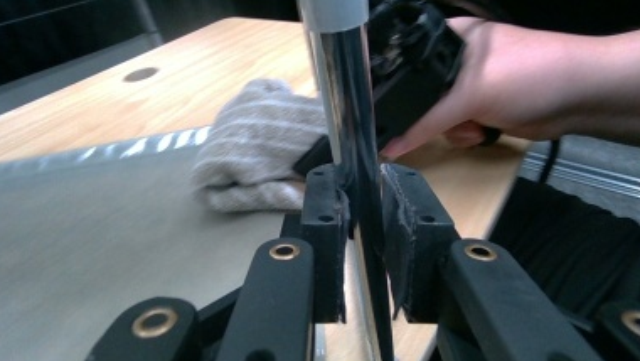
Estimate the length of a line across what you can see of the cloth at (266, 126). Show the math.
Real span ≈ 10.0 cm
Edges: (239, 210), (282, 80)
Span in pixels = √((282 − 239)² + (210 − 80)²) = 137 px
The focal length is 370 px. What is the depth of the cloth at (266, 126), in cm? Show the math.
Depth = focal length × real span / span in pixels = 370 × 10.0 / 137 = 27.0 cm
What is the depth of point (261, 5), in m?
1.504
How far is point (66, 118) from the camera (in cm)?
45.1
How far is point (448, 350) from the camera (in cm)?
7.4
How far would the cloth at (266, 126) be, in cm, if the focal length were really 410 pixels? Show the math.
Depth = focal length × real span / span in pixels = 410 × 10.0 / 137 = 29.9 cm
